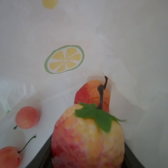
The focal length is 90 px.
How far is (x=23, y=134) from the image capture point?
20.4 cm

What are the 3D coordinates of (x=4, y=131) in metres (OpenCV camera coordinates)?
(-0.187, 0.104, 0.227)

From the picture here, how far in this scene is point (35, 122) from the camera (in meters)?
0.197

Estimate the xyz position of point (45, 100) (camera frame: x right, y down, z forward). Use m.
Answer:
(-0.084, 0.034, 0.209)

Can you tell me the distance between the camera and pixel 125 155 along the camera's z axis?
0.065 meters

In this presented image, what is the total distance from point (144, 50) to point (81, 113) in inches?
6.46

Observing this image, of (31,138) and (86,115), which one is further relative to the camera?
(31,138)

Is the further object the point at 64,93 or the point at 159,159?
the point at 64,93

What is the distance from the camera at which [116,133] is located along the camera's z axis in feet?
0.213

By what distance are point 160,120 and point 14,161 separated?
254 millimetres

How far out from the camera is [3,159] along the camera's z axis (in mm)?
176

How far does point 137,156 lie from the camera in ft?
0.410

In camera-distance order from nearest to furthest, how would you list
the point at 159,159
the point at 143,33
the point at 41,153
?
the point at 41,153 → the point at 159,159 → the point at 143,33

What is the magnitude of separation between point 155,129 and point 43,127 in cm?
18.9

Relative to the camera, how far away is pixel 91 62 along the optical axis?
0.196 meters

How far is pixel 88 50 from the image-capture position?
207 mm

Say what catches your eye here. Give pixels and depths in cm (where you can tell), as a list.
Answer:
- large fruit (85, 131): 6.2 cm
- red-orange fruit (91, 94)

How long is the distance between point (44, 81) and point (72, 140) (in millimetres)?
194
